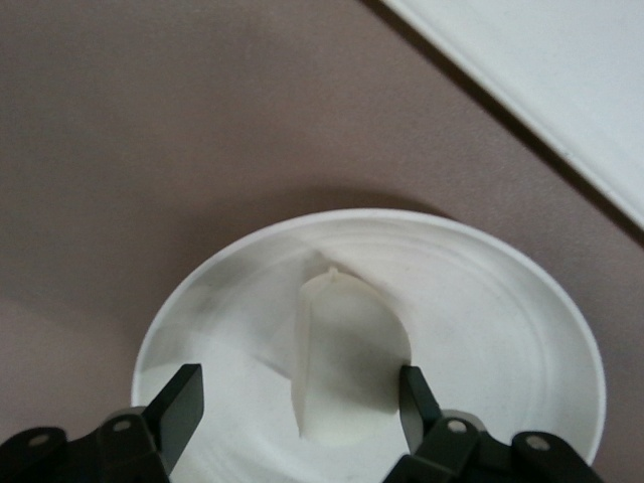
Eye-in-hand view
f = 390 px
Query: Distance of the pale bun located at (347,363) from the lens in millimetres?
Result: It's roughly 150 millimetres from the lens.
Query: Distance of point (155,359) from the lens in millimetres?
Result: It's roughly 165 millimetres from the lens.
Query: Distance of the plate located at (504,321) from the lens in millimetres?
Result: It's roughly 169 millimetres from the lens.
Query: Distance of point (569,110) from the lens in millimetres?
Result: It's roughly 141 millimetres from the lens.
